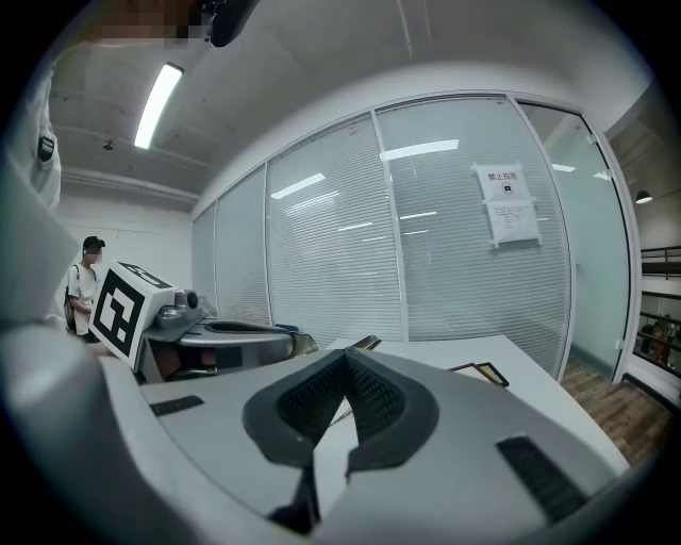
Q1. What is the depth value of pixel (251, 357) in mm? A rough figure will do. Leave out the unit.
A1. 114

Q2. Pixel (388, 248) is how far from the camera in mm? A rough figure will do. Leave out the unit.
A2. 929

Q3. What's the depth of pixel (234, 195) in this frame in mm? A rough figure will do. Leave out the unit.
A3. 1668

